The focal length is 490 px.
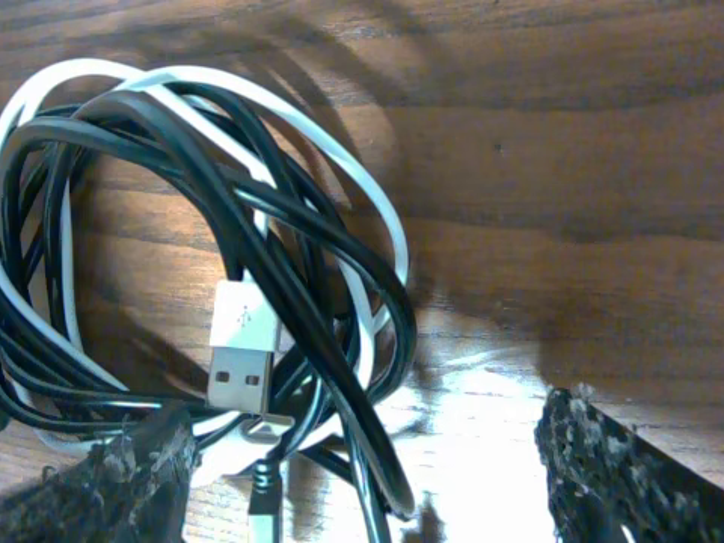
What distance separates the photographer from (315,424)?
0.379ft

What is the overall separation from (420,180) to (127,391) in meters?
0.103

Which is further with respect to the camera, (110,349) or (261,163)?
(110,349)

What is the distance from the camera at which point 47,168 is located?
0.135 m

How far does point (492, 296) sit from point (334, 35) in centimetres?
7.0

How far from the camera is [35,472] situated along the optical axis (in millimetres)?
169

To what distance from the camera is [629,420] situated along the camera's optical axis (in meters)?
0.104

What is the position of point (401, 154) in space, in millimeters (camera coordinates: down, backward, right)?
(-27, -112, 9)

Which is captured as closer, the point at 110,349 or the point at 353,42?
the point at 353,42

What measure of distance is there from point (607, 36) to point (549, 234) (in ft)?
0.131

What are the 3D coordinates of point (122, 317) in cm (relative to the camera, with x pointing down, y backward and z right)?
(1.4, -14.6, -7.2)

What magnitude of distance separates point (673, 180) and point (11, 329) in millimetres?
173

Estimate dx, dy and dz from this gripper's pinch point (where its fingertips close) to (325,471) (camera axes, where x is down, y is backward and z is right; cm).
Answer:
(1.9, -3.6, -0.8)

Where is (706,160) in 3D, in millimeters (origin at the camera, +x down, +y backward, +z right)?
(-21, -93, 66)

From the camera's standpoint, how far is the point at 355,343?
0.372 ft

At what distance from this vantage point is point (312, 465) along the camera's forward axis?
0.432ft

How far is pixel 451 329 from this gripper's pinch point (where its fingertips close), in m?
0.036

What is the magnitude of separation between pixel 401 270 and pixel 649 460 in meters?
0.060

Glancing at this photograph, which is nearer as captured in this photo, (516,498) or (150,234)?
(516,498)

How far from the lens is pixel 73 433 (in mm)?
141

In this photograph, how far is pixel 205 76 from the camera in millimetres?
112

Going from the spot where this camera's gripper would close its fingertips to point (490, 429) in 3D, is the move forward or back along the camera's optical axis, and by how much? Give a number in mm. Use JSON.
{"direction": "forward", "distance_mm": 20}

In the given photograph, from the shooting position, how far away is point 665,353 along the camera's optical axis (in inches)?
3.95

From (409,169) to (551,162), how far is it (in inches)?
1.19

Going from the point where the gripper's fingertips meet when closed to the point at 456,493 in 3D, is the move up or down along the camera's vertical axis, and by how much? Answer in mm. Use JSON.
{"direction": "down", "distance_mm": 20}
